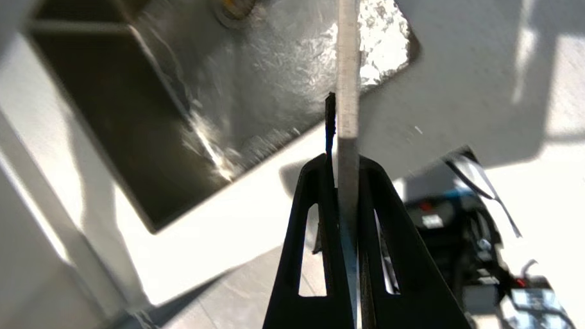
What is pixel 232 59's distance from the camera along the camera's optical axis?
2.563 ft

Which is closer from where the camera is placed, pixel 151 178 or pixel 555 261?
pixel 555 261

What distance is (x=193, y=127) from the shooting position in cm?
87.7

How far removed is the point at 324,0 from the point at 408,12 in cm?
29.0

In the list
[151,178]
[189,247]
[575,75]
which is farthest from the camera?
[151,178]

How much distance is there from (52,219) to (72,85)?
0.27 meters

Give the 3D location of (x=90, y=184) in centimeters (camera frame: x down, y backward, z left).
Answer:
(3.6, -74.0, 35.7)

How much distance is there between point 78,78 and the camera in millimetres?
751

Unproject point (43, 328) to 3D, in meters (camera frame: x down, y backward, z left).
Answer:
(0.281, -0.704, 0.424)

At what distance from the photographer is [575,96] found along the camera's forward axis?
1.157 ft

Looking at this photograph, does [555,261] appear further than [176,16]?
No

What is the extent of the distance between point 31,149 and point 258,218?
20.45 inches

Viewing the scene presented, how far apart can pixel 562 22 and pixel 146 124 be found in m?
0.69

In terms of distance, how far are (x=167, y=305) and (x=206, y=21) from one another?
1.718 feet

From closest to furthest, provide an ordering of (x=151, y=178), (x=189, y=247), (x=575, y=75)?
(x=575, y=75) < (x=189, y=247) < (x=151, y=178)

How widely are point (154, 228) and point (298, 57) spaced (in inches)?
14.98

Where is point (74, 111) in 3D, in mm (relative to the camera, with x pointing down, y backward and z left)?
(-88, -710, 367)

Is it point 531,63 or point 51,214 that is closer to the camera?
point 531,63

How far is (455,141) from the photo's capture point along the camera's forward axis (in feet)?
1.35

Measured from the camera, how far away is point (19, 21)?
711 mm

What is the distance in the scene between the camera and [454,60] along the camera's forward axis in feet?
1.29

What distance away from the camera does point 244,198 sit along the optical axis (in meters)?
0.56

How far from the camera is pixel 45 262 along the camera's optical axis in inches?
29.95
